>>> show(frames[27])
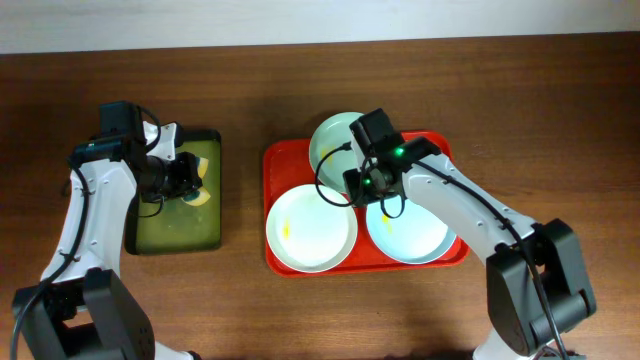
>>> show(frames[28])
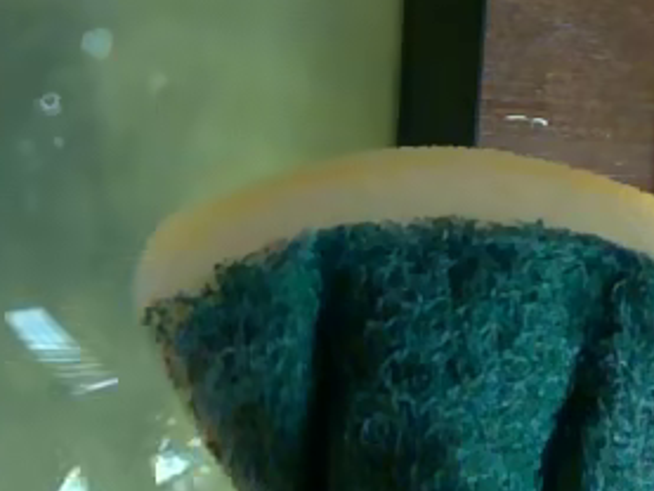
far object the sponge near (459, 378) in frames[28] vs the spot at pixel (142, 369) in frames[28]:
the spot at pixel (142, 369) in frames[28]
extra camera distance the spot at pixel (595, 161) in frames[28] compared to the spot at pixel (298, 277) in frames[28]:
0.142m
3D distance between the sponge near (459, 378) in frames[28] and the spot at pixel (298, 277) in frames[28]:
0.016m
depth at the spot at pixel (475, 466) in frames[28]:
0.066m
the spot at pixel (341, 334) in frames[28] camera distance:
0.067m
